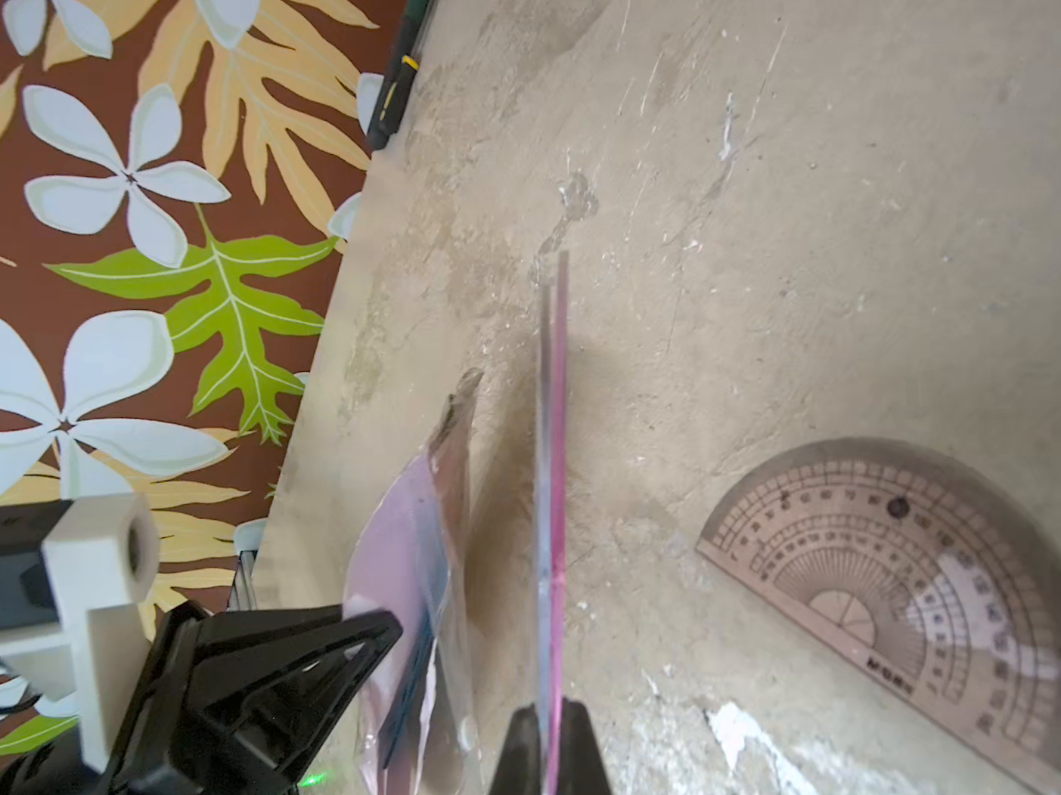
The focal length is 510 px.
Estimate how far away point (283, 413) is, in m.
0.614
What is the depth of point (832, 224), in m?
0.164
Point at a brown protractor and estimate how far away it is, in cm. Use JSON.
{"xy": [915, 601], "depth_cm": 13.3}
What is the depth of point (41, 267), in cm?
44.9
